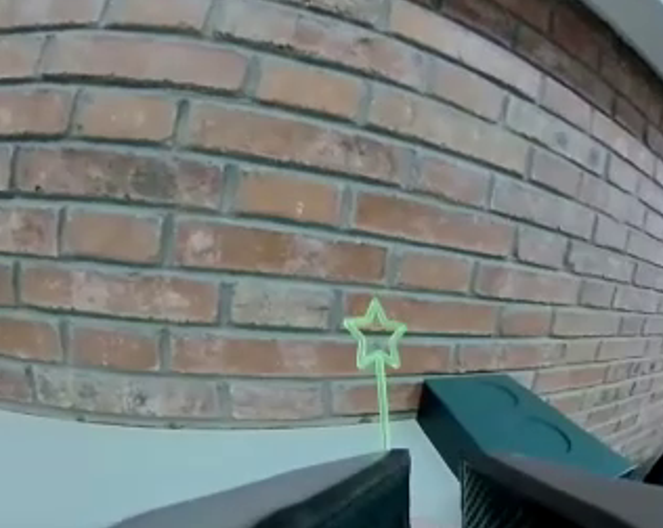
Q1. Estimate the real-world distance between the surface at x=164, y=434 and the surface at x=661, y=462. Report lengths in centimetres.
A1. 140.0

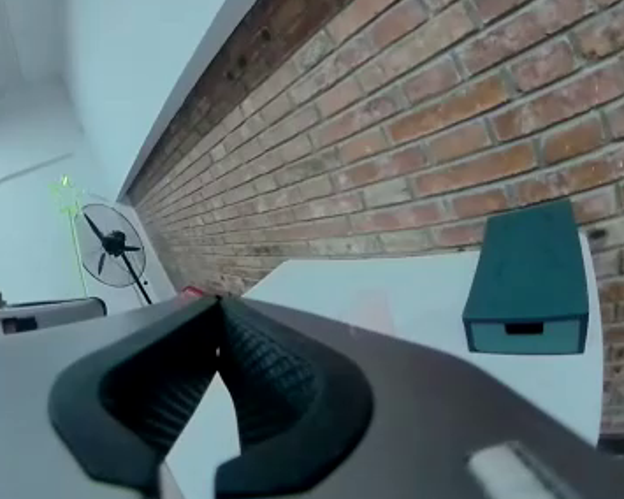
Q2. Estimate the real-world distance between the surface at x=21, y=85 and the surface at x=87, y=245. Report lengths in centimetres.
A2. 206.9

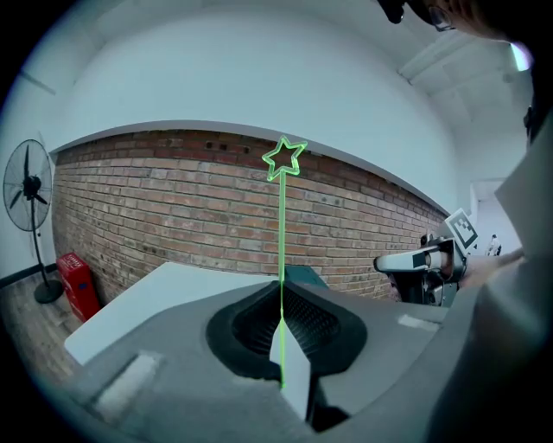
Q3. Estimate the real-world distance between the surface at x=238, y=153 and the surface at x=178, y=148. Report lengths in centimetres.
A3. 33.1

